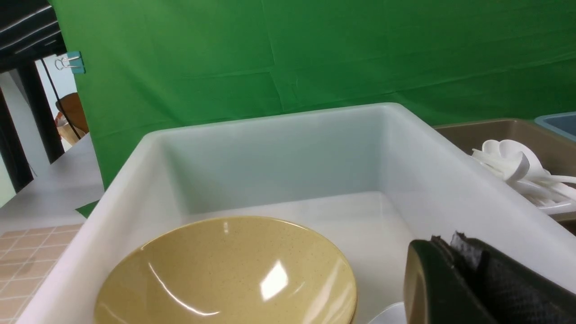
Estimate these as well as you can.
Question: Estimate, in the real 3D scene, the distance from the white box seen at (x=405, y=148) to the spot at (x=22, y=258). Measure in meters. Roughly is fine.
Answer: 0.59 metres.

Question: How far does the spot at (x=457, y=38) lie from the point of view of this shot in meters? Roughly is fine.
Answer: 0.65 metres.

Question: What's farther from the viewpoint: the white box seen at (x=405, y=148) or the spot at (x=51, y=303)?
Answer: The white box seen at (x=405, y=148).

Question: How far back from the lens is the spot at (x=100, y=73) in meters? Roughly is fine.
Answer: 0.64 metres.

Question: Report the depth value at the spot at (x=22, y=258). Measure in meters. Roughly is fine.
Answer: 0.61 metres.

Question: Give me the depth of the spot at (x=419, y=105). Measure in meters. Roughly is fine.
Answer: 0.69 metres.

